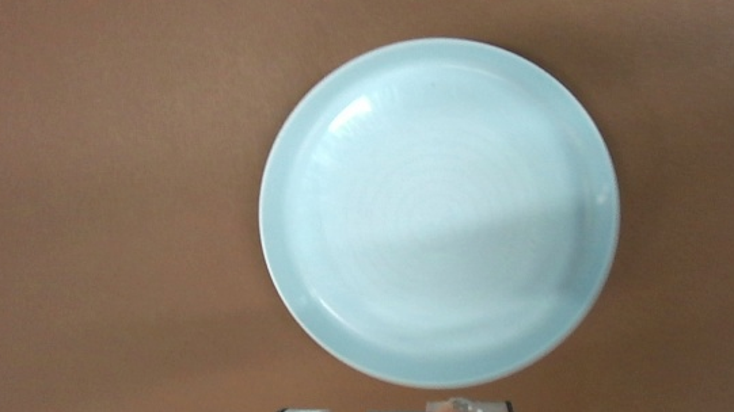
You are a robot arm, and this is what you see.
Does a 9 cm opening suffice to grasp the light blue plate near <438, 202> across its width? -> No
